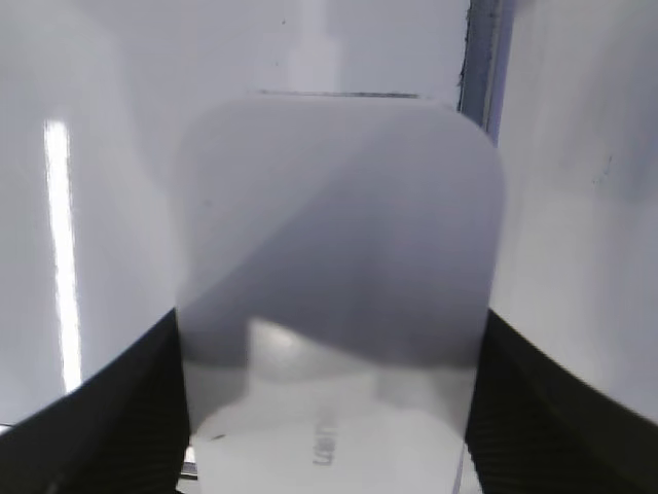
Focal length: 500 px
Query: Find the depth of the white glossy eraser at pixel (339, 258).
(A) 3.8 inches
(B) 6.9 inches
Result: (A)
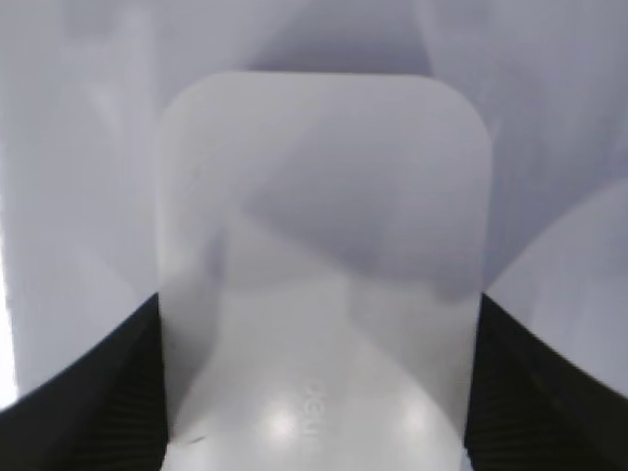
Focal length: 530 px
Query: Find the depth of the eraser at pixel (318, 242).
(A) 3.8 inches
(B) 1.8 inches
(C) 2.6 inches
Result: (A)
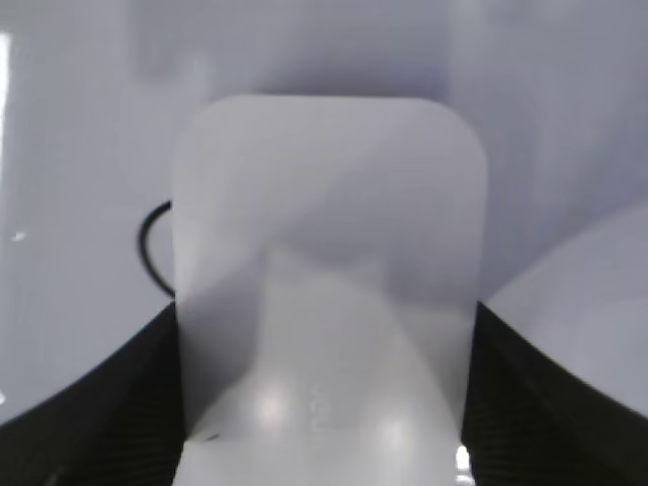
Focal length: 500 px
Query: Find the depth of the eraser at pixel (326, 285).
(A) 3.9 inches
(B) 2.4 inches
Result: (A)
